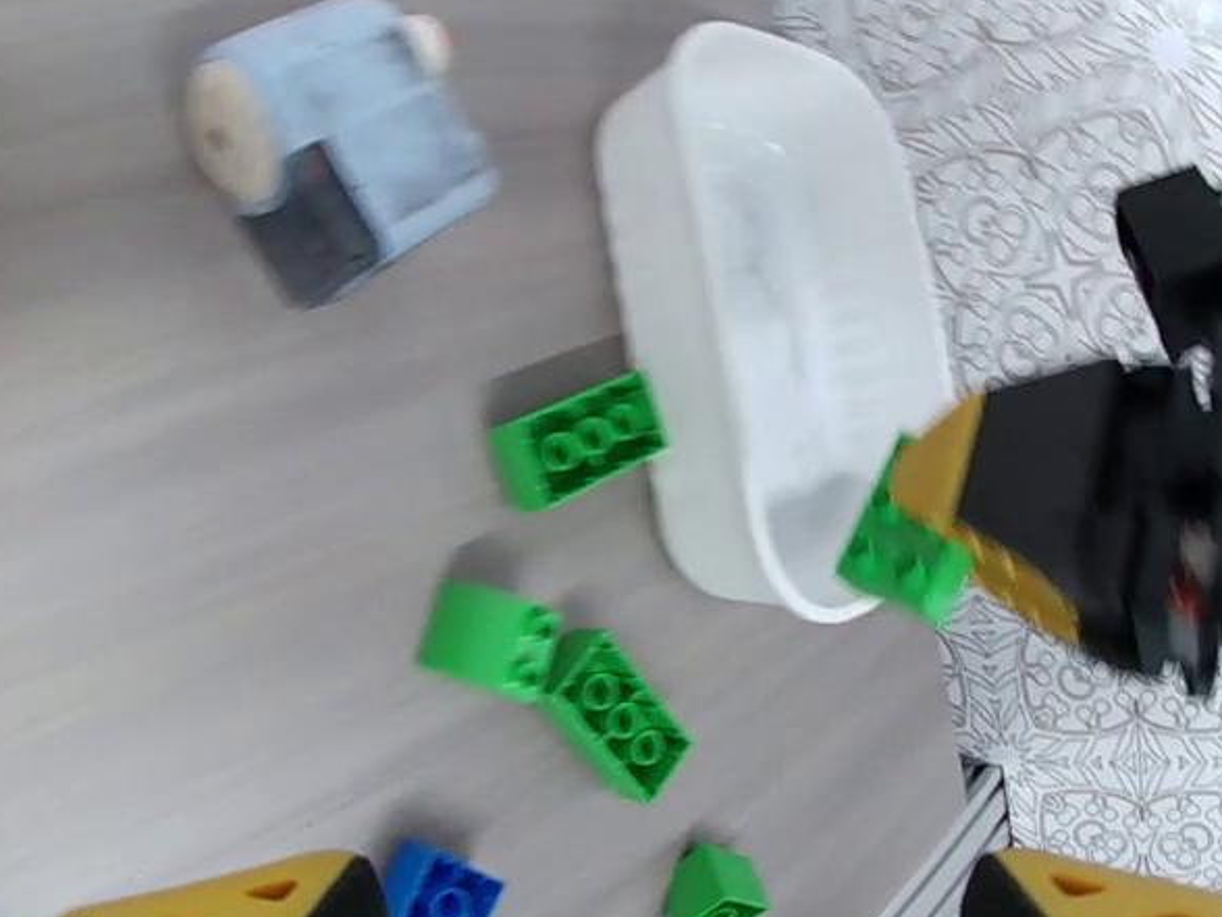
Q1. Ignore everything else; how wide is the stray green lego seen at [558, 452]?
A. 0.032 m B. 0.004 m C. 0.016 m D. 0.008 m
A1. A

Q2. The blue lego seen at [443, 899] is how far from the camera?
A. 0.177 m B. 0.257 m
A2. B

Q3. What's nearer the camera in this picture, the white tray or the stray green lego seen at [558, 452]?
A. the stray green lego B. the white tray
A3. A

